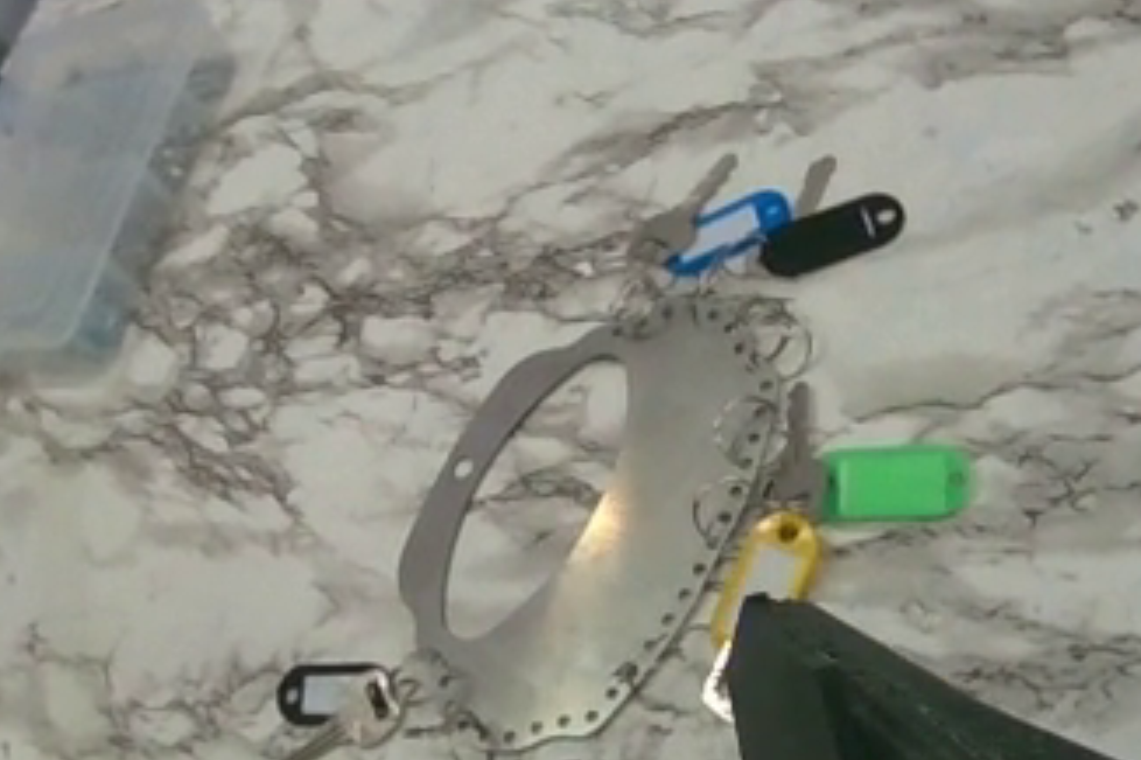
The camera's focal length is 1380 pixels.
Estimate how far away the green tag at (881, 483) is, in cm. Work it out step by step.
Physical size ≈ 4.1 cm
Endpoints: (827, 483), (971, 483)
Apparent size = 971 − 827 = 144 px
Distance from the camera = focal length × physical size ÷ apparent size = 1380 × 4.1 ÷ 144 = 39.3 cm
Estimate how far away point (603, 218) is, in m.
0.531
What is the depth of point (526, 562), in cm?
47.3
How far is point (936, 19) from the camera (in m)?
0.492
